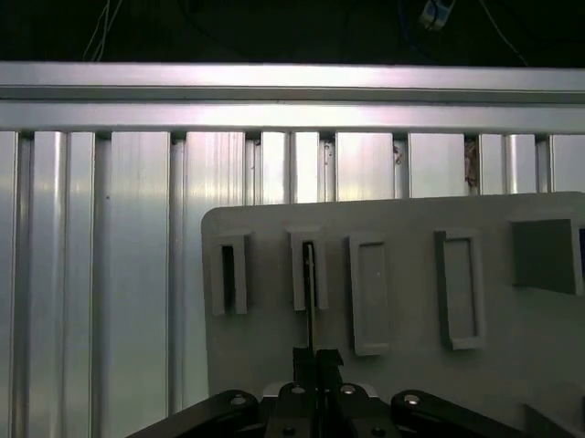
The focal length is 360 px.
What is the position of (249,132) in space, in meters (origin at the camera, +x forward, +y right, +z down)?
(0.196, -0.023, -0.050)

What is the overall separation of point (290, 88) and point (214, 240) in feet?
0.30

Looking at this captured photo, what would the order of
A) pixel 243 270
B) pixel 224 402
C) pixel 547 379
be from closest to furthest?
pixel 224 402, pixel 243 270, pixel 547 379

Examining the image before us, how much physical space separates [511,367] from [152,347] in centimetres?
18.6

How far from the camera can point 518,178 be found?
19.7cm

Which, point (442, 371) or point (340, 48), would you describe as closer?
point (442, 371)

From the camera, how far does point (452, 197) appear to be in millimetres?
190

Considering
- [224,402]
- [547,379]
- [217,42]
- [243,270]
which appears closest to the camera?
[224,402]

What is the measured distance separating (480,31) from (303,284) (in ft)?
3.96

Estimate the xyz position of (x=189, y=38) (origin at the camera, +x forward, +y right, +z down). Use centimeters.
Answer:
(103.5, -29.2, -53.6)

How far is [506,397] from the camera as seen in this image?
0.18 metres

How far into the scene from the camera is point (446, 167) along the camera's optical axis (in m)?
0.20

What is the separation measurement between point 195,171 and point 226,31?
1.01 meters

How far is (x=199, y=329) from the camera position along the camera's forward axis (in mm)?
188

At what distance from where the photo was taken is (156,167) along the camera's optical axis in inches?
7.55

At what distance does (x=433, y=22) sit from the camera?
3.413ft

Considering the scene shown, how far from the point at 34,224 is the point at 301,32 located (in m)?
1.03

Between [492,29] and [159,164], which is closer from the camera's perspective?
[159,164]

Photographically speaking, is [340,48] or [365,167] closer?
[365,167]

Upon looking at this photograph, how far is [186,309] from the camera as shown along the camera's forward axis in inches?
7.40

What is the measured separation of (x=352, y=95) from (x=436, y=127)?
49mm

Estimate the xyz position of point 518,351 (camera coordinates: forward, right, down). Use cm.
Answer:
(18.6, 11.8, 6.6)

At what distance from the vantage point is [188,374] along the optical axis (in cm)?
18.7
